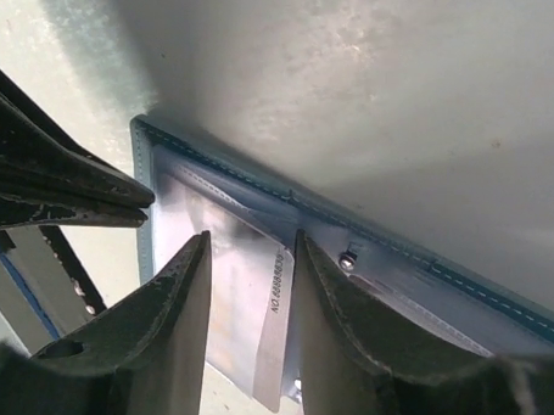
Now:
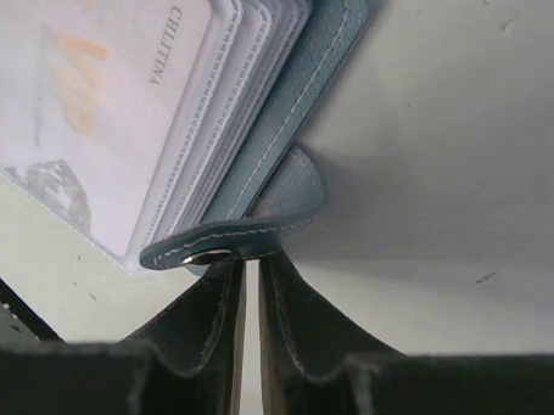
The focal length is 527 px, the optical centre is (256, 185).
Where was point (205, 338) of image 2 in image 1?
on the gripper
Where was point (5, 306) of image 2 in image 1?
hidden
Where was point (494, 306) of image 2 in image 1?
out of view
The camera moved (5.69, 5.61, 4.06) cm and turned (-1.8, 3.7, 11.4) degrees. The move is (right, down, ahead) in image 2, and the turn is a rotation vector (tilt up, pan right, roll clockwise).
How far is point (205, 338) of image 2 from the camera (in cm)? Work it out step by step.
In image 1: it moves with the camera, so can't triangulate
Depth ≈ 7.8 cm
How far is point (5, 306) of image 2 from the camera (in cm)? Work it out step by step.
In image 1: hidden, so can't triangulate
Depth ≈ 25.7 cm
